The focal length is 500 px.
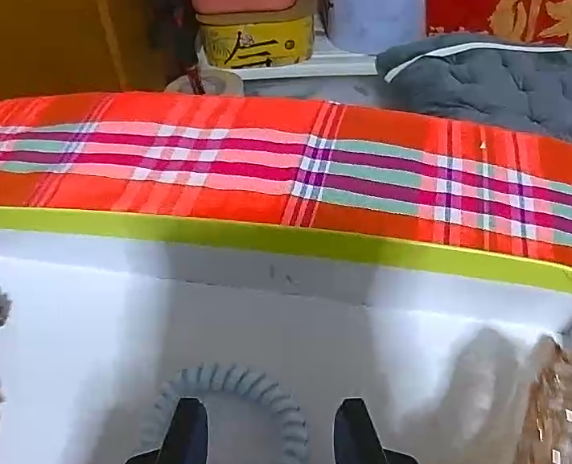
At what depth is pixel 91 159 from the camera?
258 mm

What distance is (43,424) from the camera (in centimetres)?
15.2

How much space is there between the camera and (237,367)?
159 mm

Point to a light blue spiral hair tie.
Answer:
(226, 451)

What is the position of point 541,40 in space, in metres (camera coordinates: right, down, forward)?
(0.534, -0.416, 0.888)

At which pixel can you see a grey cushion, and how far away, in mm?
[512, 90], 650 mm

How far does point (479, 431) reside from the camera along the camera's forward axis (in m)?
0.144

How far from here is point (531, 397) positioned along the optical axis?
0.346ft

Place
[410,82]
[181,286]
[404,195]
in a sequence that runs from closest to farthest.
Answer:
[181,286]
[404,195]
[410,82]

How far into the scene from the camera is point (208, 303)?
0.184 metres

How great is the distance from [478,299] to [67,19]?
1.983ft

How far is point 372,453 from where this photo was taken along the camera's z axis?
0.091 metres

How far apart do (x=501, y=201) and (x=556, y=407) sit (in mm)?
131

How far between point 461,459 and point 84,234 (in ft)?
0.533

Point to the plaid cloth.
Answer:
[351, 162]

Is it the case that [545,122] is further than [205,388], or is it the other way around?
[545,122]

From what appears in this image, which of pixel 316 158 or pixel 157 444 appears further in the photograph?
pixel 316 158

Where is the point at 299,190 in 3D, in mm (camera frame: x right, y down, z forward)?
(6, -19, 227)

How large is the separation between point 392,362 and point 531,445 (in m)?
0.070

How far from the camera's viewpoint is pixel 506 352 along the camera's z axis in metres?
0.162
